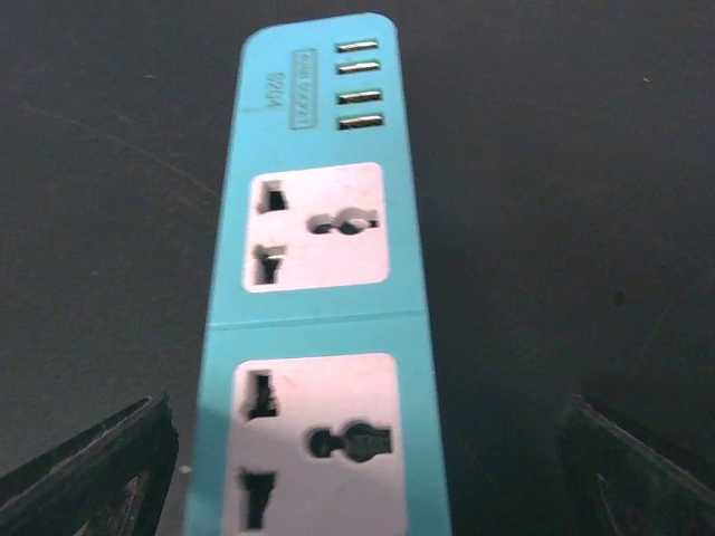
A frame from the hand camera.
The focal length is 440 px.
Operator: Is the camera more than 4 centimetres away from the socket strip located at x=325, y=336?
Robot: Yes
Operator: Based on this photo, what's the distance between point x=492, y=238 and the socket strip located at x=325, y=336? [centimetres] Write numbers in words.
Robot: Seven centimetres
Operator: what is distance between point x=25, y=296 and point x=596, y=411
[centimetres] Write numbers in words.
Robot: Seventeen centimetres
